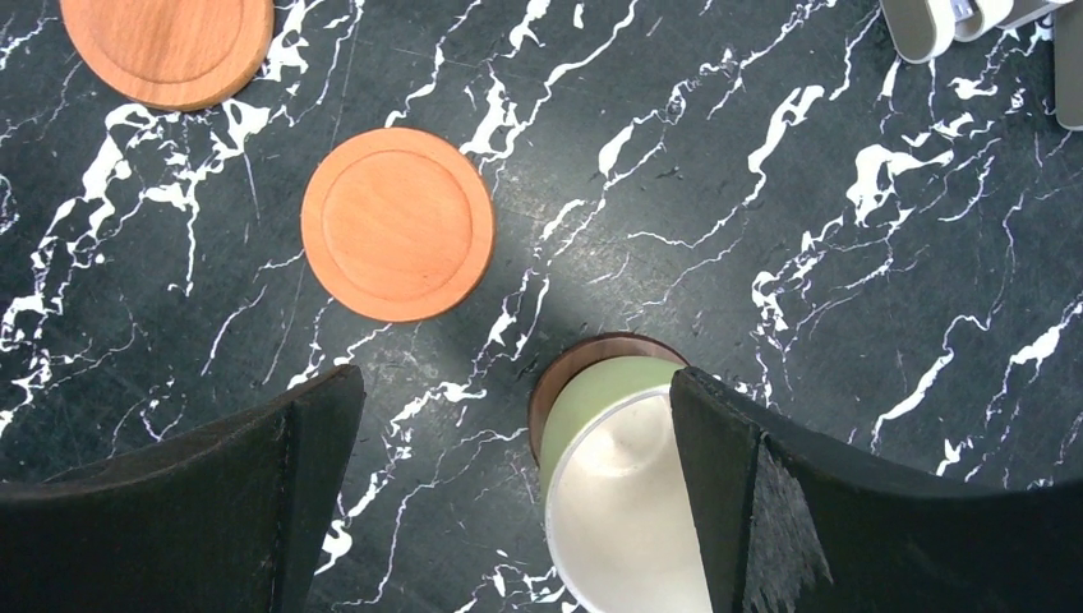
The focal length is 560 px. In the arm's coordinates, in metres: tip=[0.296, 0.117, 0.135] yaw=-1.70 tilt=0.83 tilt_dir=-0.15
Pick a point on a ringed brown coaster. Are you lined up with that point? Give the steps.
Ringed brown coaster: pixel (174, 51)
Spot straight below the gripper: (517, 336)
Gap right in the picture ≈ -0.154 m
Gap up in the picture ≈ 0.130 m
Picture right, in the arm's axes = (cos(yaw), sin(yaw)) = (cos(-1.70), sin(-1.70)) = (-0.129, -0.992)
Picture up, in the arm's axes = (-sin(yaw), cos(yaw)) = (0.992, -0.129)
Move = gap right × picture right + gap up × picture up = -0.154 × (-0.129, -0.992) + 0.130 × (0.992, -0.129) = (0.149, 0.136) m
Goal = tip + move = (0.296, 0.117) + (0.149, 0.136) = (0.445, 0.253) m
Length of the move = √(0.149² + 0.136²) = 0.202 m
Lined up (within 0.02 m)? 0.202 ≥ 0.02, so no
